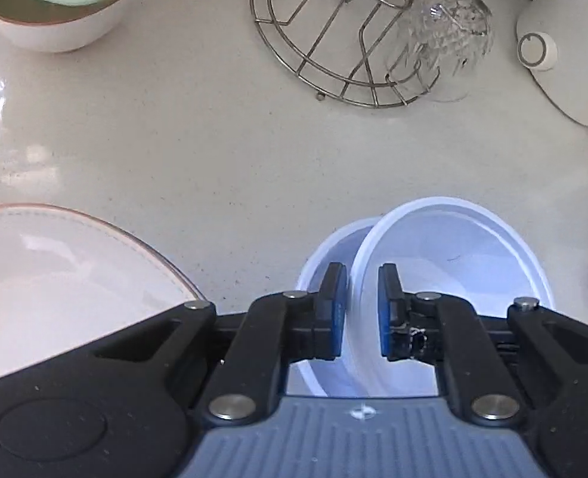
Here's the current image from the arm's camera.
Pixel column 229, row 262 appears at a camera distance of 0.253 meters.
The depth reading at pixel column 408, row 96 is 0.328 meters.
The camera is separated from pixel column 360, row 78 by 0.316 meters.
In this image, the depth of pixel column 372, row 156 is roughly 0.303 meters.
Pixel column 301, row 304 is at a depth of 0.111 meters.
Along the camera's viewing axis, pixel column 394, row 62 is 0.330 meters out.
